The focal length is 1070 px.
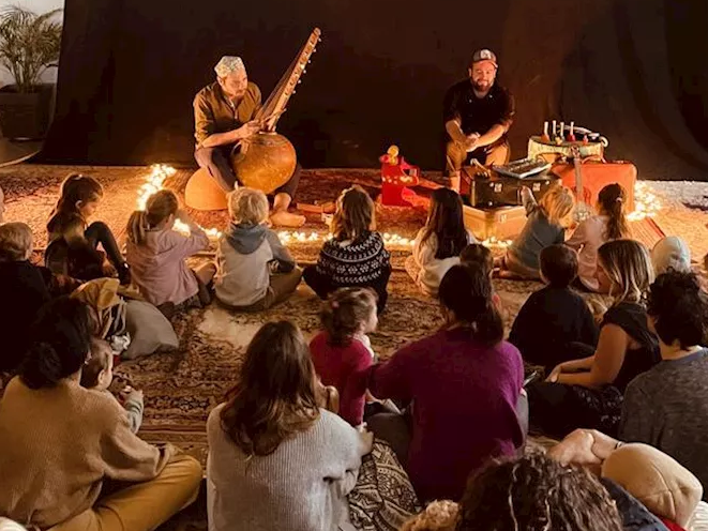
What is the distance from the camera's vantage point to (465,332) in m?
3.14

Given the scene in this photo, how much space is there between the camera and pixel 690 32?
25.0 feet

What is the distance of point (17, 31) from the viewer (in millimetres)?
8059

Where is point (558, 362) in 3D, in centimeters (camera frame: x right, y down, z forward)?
(78, 37, 408)

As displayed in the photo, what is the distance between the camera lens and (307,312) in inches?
200

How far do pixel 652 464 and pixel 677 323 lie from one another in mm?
756

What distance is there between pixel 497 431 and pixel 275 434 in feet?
2.31

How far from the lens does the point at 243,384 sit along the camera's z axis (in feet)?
8.92

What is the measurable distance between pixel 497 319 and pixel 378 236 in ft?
6.25

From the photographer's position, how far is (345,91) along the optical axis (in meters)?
7.91

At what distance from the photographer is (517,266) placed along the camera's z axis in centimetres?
543

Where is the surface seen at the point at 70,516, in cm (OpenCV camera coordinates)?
(-80, 70, 306)

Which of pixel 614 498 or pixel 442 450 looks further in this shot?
pixel 442 450

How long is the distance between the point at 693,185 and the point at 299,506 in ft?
17.9

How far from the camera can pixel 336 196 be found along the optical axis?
718 centimetres

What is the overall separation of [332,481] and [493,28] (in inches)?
214

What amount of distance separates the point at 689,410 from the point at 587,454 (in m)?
0.47

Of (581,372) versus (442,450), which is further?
(581,372)

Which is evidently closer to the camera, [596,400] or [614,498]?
[614,498]

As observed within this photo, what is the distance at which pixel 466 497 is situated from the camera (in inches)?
60.3

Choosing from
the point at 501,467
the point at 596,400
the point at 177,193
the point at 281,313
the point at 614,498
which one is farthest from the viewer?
the point at 177,193

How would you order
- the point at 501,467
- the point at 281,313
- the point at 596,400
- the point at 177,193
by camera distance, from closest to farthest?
the point at 501,467 < the point at 596,400 < the point at 281,313 < the point at 177,193

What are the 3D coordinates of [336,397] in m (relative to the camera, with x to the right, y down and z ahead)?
(-0.05, 0.42, 3.44)
